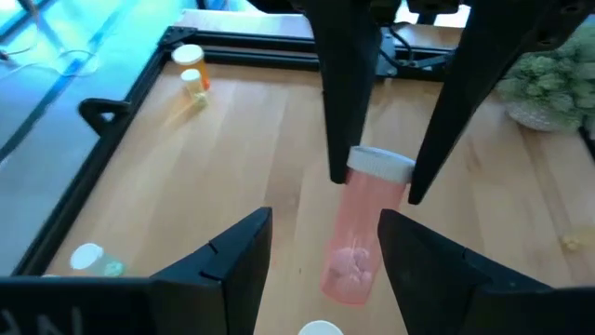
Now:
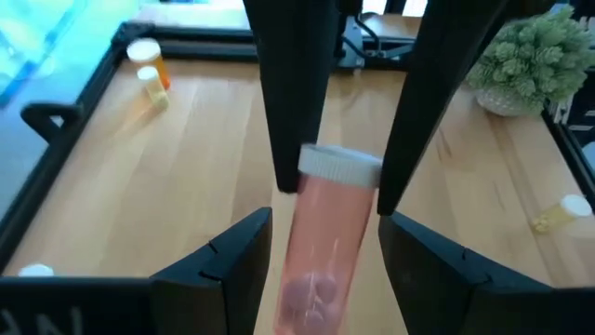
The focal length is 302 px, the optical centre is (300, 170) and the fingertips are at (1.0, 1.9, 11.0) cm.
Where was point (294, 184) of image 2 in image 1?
[343, 177]
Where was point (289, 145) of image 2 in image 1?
[340, 145]
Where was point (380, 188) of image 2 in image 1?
[412, 184]
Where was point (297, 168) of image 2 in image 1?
[345, 165]
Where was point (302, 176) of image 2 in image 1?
[349, 171]
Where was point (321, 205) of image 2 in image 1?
[362, 194]
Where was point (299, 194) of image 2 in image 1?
[346, 185]
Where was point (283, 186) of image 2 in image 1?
[334, 178]
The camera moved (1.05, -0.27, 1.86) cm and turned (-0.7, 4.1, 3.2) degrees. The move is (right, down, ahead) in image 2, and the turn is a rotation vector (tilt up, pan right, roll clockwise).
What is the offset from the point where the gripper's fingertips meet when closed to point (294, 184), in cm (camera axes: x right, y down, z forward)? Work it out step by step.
In image 1: (343, 177)
Lens distortion: small
Corrected for the turn = (343, 177) rotated by (0.7, -4.1, -3.2) degrees = (321, 171)
Shift in x = 321 - 294 = 27 px
Pixels from centre = 321 - 300 = 21 px
Depth = (focal length · move right - pixels from centre · move ahead) / shift = (302 · 1.05 - 21 · 1.86) / 27 = (317.1 - 39.06) / 27 = 278.04 / 27 = 10.3 cm
Right of the camera = (x - centre x) · depth / focal length = (294 - 300) · 10.3 / 302 = -0.2 cm
Down from the camera = (y - centre y) · depth / focal length = (184 - 170) · 10.3 / 302 = 0.5 cm
Offset = (right, down, depth) - fingertips = (-0.2, 0.5, 10.3) - (1.0, 1.9, 11.0) = (-1.2, -1.4, -0.7) cm
Between the fingers? maybe
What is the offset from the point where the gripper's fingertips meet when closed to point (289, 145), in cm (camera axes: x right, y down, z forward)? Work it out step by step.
In image 1: (340, 145)
Lens distortion: small
Corrected for the turn = (340, 145) rotated by (0.7, -4.1, -3.2) degrees = (317, 140)
Shift in x = 317 - 289 = 28 px
Pixels from centre = 317 - 300 = 17 px
Depth = (focal length · move right - pixels from centre · move ahead) / shift = (302 · 1.05 - 17 · 1.86) / 28 = (317.1 - 31.62) / 28 = 285.48 / 28 = 10.2 cm
Right of the camera = (x - centre x) · depth / focal length = (289 - 300) · 10.2 / 302 = -0.4 cm
Down from the camera = (y - centre y) · depth / focal length = (145 - 170) · 10.2 / 302 = -0.8 cm
Offset = (right, down, depth) - fingertips = (-0.4, -0.8, 10.2) - (1.0, 1.9, 11.0) = (-1.4, -2.7, -0.8) cm
Between the fingers? no
